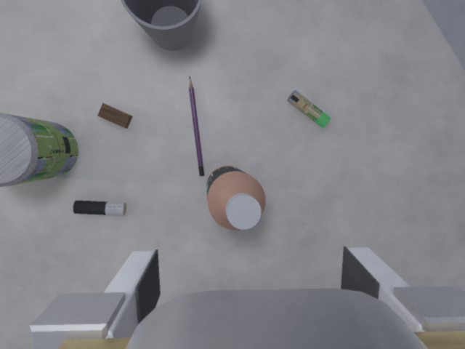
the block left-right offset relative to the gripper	Left by 0.16m.
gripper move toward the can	Left by 0.20m, up by 0.03m, forward by 0.18m.
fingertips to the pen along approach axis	0.30m.
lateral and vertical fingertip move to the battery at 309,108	Right by 0.10m, up by 0.08m.
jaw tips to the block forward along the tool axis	0.29m.
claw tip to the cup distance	0.38m.
